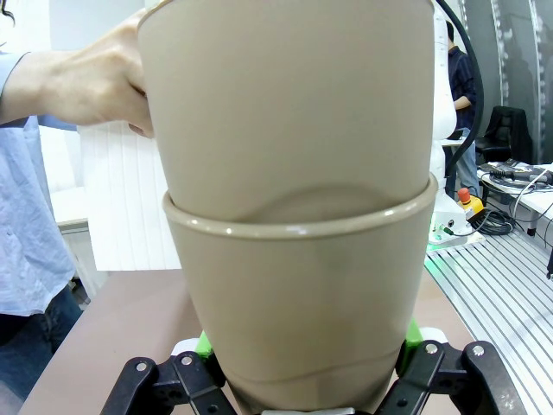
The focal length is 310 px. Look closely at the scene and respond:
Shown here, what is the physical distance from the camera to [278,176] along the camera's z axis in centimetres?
6.0

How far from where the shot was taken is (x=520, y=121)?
6.154ft

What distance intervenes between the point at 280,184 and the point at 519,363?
59.8 cm

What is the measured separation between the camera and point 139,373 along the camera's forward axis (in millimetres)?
85

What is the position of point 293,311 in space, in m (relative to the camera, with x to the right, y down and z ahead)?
(0.004, 0.023, 0.070)

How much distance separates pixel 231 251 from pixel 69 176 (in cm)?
218.7

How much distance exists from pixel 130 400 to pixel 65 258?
0.679m

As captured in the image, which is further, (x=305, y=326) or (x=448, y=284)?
(x=448, y=284)

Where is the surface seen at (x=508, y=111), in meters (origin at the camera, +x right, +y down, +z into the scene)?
(1.896, -0.833, 1.974)

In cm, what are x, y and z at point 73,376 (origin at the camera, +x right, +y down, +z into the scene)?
(-28.6, 23.0, 33.3)

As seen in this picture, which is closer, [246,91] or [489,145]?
[246,91]

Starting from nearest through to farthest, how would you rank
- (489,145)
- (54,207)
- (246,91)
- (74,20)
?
(246,91)
(54,207)
(74,20)
(489,145)

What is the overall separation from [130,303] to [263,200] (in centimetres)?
53.1

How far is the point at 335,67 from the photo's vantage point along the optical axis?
0.171ft

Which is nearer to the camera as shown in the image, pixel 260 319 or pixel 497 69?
pixel 260 319

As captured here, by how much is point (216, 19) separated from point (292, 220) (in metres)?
0.042

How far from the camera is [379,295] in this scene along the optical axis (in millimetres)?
72

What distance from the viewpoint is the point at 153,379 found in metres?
0.087

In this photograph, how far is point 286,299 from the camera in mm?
68

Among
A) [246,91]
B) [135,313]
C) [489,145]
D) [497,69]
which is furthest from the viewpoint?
[497,69]

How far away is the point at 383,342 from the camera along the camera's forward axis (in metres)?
0.083

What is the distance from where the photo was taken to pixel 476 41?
2.638 meters

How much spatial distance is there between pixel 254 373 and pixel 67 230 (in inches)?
52.45
